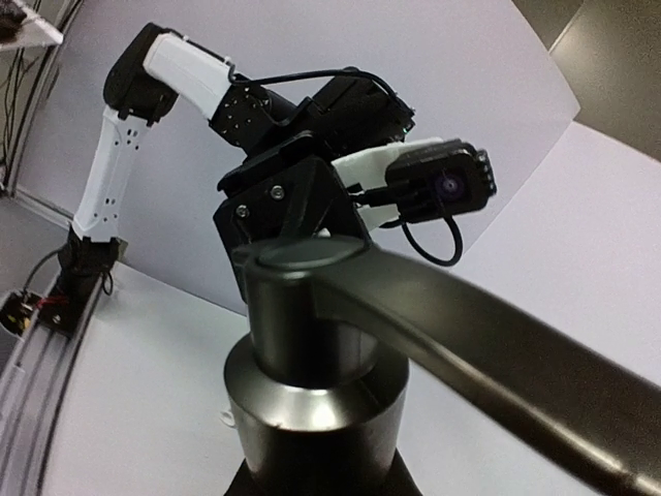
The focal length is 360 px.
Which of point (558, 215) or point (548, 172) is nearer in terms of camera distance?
point (558, 215)

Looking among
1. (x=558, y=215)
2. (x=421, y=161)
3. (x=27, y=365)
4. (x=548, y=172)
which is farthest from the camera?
(x=548, y=172)

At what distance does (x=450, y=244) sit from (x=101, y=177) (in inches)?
31.84

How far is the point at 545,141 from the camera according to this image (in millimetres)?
784

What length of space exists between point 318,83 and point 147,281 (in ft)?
1.763

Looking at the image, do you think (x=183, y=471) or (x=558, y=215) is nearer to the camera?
(x=183, y=471)

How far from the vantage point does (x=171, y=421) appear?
1.602 ft

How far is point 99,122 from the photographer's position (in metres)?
0.565

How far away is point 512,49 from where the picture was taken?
63.7 cm

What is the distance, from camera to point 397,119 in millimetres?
237

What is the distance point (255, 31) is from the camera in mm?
545

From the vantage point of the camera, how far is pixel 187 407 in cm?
52.9

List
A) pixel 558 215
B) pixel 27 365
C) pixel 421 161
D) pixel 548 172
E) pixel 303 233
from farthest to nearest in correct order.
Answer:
pixel 548 172
pixel 558 215
pixel 27 365
pixel 421 161
pixel 303 233

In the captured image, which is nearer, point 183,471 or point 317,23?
point 183,471

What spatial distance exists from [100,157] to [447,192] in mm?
460

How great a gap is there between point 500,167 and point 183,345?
0.833 meters

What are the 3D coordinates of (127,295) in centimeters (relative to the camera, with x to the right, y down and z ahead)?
(-38.9, 9.1, 63.4)

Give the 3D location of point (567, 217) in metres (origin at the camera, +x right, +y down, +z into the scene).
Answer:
(0.577, -0.075, 0.703)

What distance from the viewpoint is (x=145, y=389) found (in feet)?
1.648

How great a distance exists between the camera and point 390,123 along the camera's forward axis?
0.238 meters

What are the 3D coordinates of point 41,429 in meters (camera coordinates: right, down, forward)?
(-0.365, 0.234, 0.320)

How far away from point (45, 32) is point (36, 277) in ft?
1.402

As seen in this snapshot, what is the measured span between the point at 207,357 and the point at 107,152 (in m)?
0.424
